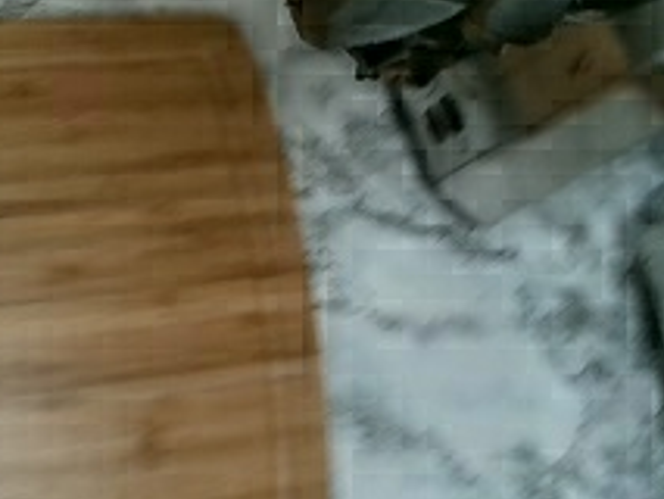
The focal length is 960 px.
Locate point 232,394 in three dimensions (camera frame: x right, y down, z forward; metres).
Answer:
(-0.042, 0.062, 0.407)

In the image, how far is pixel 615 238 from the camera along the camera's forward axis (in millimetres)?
500

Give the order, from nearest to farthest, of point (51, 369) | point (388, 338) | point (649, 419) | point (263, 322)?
point (51, 369), point (263, 322), point (388, 338), point (649, 419)

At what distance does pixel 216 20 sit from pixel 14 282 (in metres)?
0.15

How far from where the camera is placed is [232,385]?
40.8 cm

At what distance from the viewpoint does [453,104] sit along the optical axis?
16.17 inches

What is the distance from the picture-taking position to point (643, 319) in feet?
1.63

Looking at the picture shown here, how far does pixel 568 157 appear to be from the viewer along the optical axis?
0.37 m

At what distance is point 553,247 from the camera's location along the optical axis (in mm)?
488

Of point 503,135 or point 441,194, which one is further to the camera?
point 441,194

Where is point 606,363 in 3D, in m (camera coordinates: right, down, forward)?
(0.132, 0.055, 0.485)

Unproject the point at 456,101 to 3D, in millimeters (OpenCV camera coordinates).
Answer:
(51, -62, 407)

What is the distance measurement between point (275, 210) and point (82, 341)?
0.339 ft

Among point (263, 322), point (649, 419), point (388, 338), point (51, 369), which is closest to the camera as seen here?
point (51, 369)

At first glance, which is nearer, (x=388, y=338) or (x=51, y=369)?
(x=51, y=369)

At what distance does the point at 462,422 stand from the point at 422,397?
0.074 ft

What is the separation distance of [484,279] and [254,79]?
0.482ft

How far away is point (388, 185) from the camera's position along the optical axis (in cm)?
46.7

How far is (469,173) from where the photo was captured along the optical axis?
418 millimetres

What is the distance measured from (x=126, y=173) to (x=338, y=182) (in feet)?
0.34

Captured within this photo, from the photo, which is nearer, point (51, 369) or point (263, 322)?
point (51, 369)

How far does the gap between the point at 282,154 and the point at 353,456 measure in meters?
0.14

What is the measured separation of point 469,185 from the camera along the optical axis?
424 mm
